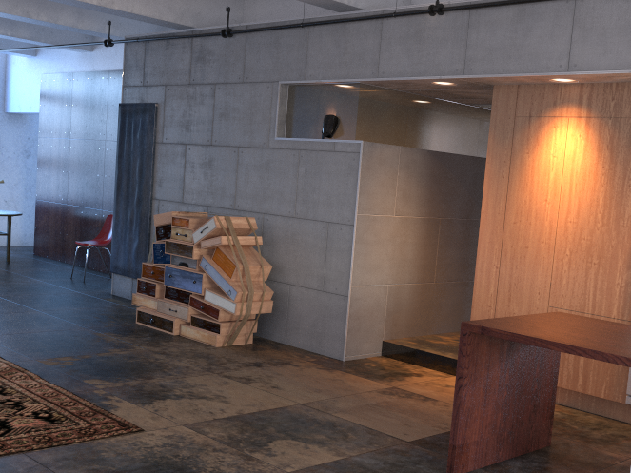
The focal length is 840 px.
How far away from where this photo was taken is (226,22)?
428 inches

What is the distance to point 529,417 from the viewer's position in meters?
5.62

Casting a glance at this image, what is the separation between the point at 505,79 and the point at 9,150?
11788mm

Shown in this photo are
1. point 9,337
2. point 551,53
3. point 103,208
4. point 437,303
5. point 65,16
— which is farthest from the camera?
point 103,208

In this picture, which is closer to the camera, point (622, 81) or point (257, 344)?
point (622, 81)

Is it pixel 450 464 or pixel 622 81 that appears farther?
pixel 622 81

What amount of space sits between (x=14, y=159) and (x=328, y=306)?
1016 centimetres

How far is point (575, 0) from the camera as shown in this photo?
254 inches

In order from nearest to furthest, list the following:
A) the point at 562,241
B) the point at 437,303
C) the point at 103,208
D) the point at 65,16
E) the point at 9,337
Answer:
the point at 562,241 < the point at 9,337 < the point at 437,303 < the point at 65,16 < the point at 103,208

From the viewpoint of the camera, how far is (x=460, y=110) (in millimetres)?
9370

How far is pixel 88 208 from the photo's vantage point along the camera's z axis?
45.5 feet

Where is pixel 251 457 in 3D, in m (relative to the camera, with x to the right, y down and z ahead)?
(-0.39, 1.37, 5.21)

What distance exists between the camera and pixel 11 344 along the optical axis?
7.93 m

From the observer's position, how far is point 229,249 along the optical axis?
28.2 feet

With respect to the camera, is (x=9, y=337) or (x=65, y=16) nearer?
(x=9, y=337)

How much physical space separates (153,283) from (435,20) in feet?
13.8

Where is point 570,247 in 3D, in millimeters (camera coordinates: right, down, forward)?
(2142, 95, 6975)

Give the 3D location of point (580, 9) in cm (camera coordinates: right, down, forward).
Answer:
(202, -173, 642)

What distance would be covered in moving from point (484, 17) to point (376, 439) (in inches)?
143

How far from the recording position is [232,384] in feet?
23.0

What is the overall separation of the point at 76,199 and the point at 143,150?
12.6ft

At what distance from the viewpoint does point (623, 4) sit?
616 centimetres

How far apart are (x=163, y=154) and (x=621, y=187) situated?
581cm
